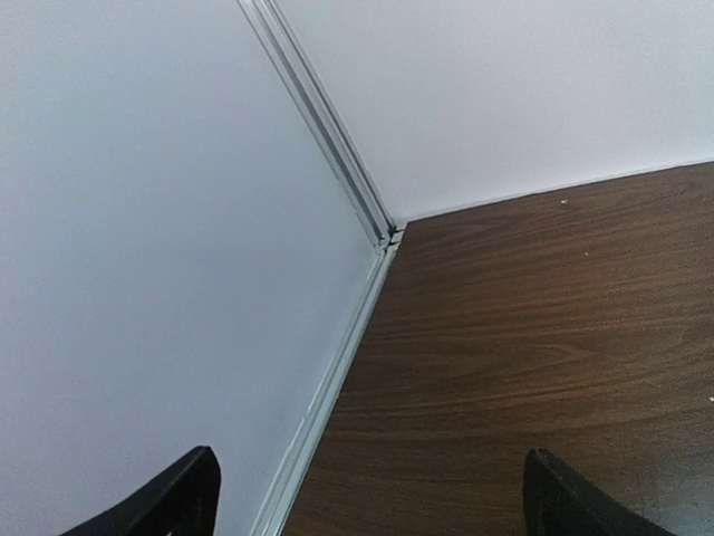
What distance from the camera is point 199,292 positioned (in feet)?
0.895

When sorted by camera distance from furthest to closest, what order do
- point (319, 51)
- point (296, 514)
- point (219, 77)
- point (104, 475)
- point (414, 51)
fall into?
point (319, 51) > point (414, 51) > point (219, 77) > point (296, 514) > point (104, 475)

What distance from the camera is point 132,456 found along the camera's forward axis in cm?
19.6

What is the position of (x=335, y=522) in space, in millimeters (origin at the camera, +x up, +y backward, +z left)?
(-159, -210, 20)

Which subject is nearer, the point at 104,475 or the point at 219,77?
the point at 104,475

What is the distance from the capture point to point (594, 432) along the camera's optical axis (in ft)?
0.592

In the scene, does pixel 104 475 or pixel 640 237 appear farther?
pixel 640 237

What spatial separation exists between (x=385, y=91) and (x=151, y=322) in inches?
14.18

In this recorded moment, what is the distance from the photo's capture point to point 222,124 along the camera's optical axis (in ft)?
1.034

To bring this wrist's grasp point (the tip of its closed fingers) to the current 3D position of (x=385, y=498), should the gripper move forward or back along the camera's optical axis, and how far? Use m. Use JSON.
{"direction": "forward", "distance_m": 0.119}

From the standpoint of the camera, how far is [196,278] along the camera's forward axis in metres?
0.274

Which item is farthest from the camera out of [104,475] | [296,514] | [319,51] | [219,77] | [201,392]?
[319,51]

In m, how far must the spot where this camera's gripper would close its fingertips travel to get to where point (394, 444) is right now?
0.163

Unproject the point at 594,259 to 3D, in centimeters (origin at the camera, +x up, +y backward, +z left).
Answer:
(1.7, -28.6, -19.8)

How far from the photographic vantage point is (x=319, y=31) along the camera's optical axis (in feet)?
1.266

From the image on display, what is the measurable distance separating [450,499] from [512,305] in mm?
164

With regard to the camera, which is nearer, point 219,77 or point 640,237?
point 640,237

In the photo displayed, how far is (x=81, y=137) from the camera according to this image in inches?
7.68

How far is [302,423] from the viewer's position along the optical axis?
0.302 meters

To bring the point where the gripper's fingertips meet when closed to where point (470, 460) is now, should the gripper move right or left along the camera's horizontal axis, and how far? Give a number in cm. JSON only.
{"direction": "right", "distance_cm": 6.3}

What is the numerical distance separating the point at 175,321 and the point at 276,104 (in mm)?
267

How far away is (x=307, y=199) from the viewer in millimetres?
415

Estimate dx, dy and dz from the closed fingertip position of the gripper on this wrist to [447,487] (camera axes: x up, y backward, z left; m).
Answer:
(-0.073, -0.107, -0.048)

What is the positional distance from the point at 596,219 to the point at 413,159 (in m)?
0.240

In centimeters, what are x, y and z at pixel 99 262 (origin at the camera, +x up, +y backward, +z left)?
(1.1, -20.4, 17.5)

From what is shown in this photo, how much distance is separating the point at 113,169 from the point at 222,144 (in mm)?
116

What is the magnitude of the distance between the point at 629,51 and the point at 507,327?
331mm
